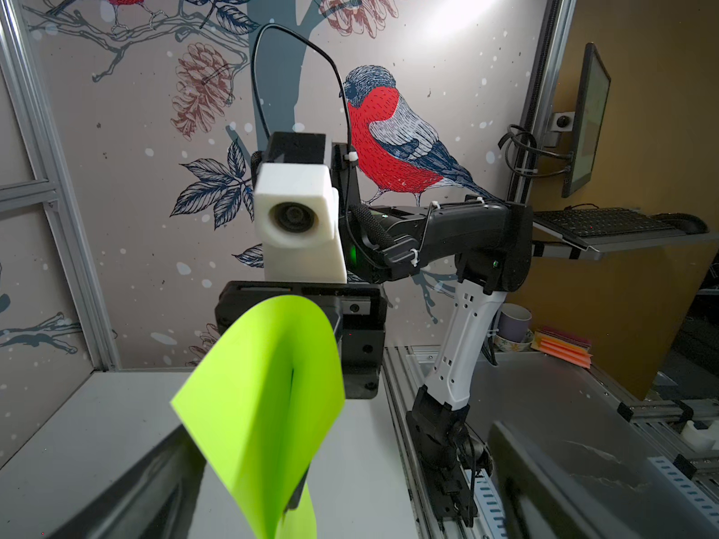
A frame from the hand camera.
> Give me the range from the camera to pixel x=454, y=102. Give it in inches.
Roughly 25.8 in
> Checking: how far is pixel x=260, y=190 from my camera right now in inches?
Roughly 4.7 in
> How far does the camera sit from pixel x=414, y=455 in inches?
Roughly 23.0 in
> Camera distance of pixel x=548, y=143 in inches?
Roughly 26.8 in
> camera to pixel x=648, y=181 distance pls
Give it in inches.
Roughly 32.1 in
